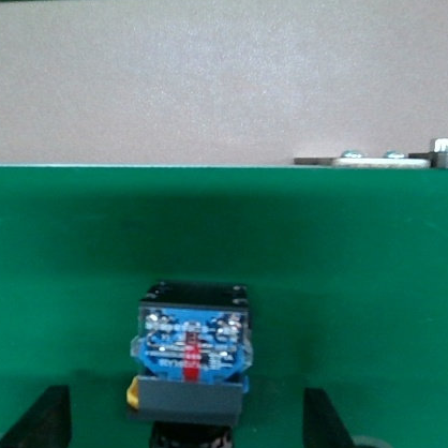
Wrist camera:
(1) For the fingers to point straight at the green-capped button at (192, 389), how much horizontal and vertical travel is needed? Answer in metres. Positive means right and up.
Solution: [+0.003, +0.023]
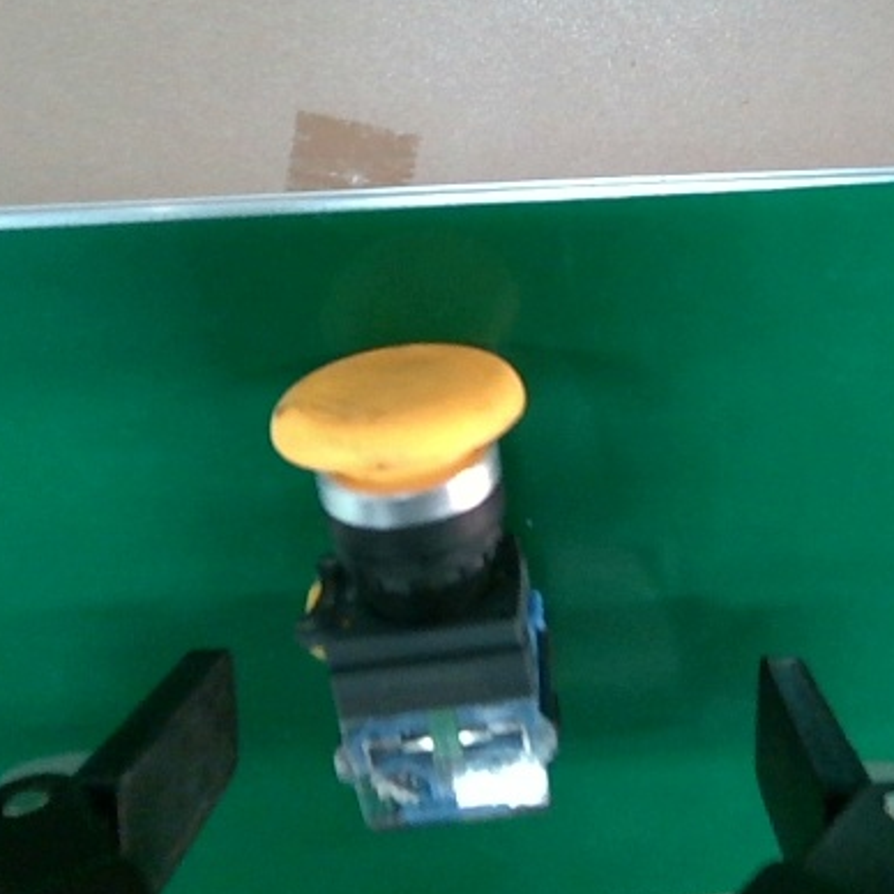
(2) For the fingers to point straight at the yellow-capped button at (415, 570), how much horizontal and vertical travel is needed? Answer in metres. Positive means right and up.
Solution: [-0.013, +0.028]
